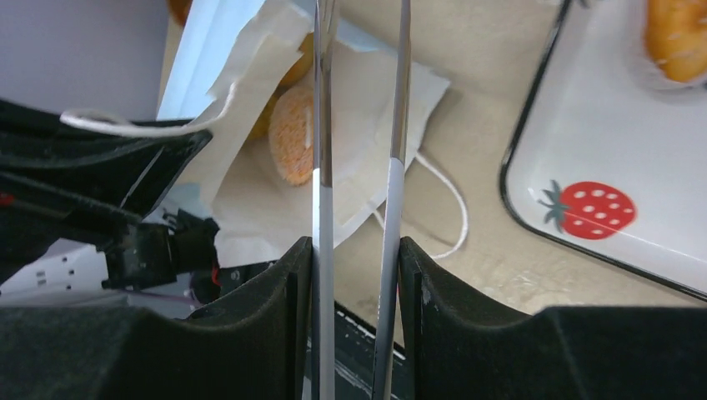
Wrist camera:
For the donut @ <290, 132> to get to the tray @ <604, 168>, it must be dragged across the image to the right.
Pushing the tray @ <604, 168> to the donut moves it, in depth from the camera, farther
